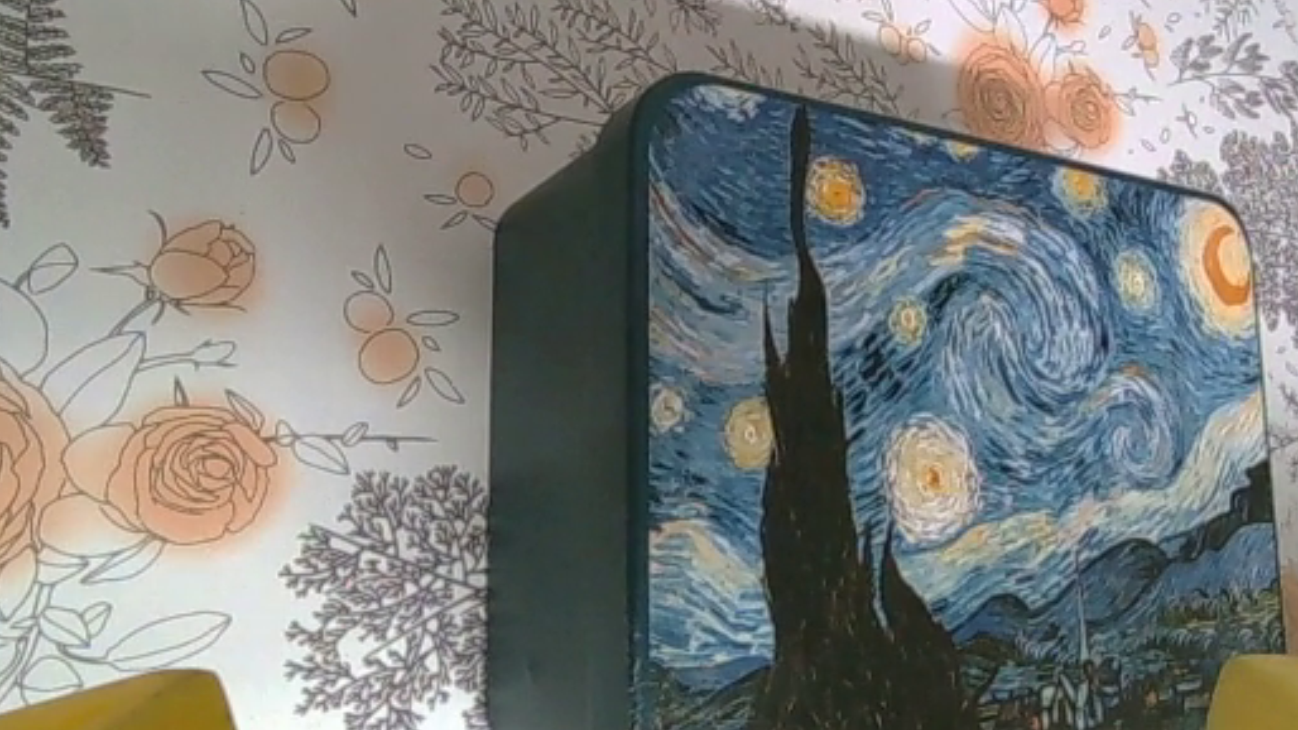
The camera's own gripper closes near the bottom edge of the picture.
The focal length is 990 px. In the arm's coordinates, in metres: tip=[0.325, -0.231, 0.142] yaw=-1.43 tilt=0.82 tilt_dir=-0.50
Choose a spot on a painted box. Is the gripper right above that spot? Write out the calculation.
Painted box: pixel (887, 546)
Spot straight below the gripper: (384, 616)
Gap right in the image ≈ 0.067 m
Gap up in the image ≈ 0.013 m
Image right, in the arm's axes = (cos(yaw), sin(yaw)) = (cos(-1.43), sin(-1.43)) = (0.140, -0.990)
Image up, in the arm's axes = (-sin(yaw), cos(yaw)) = (0.990, 0.140)
Move = gap right × image right + gap up × image up = 0.067 × (0.140, -0.990) + 0.013 × (0.990, 0.140) = (0.022, -0.065) m
Goal = tip + move = (0.325, -0.231) + (0.022, -0.065) = (0.347, -0.296) m
Distance to move = √(0.022² + (-0.065)²) = 0.069 m
Lined up (within 0.02 m)? 0.069 ≥ 0.02, so no
